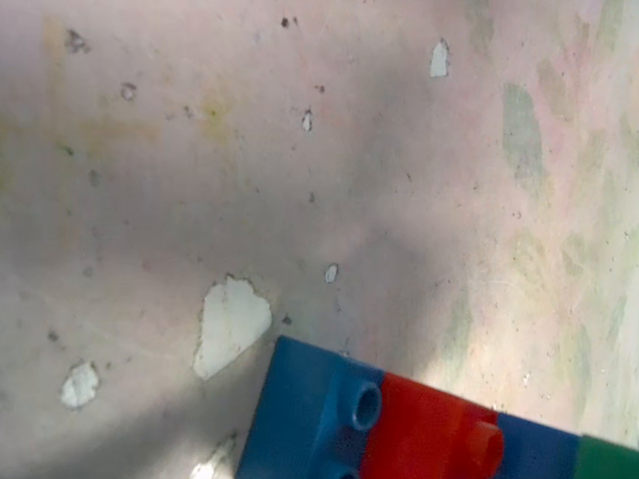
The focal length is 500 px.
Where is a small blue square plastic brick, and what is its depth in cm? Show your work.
Position in the image: (317, 412)
Edges: (254, 418), (363, 452)
Apparent size = sqrt((363 - 254)^2 + (452 - 418)^2) = 114 px
Actual size ≈ 2.4 cm
Depth = focal length * actual size / apparent size = 500 * 2.4 / 114 = 10.5 cm
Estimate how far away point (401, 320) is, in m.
0.141
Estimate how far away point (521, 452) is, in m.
0.095
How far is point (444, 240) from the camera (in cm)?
15.4
